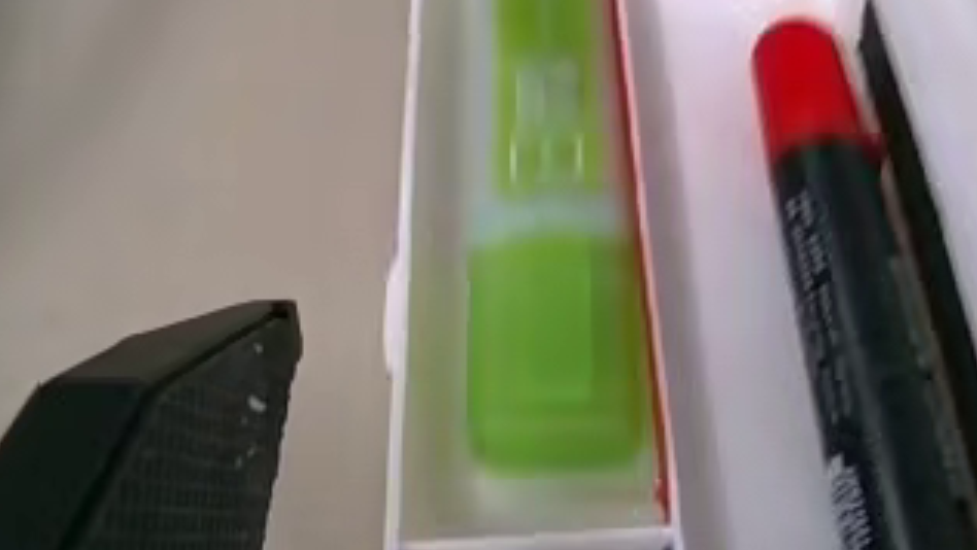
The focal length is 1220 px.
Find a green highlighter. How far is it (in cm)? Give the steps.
Pixel: (554, 276)
Edge pixels: (471, 200), (626, 200)
Apparent size = 626 − 471 = 155 px
Real size ≈ 2.5 cm
Depth = focal length × real size / apparent size = 1220 × 2.5 / 155 = 19.7 cm
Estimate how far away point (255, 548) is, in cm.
9.2
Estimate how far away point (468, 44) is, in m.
0.221
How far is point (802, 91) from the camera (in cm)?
20.6
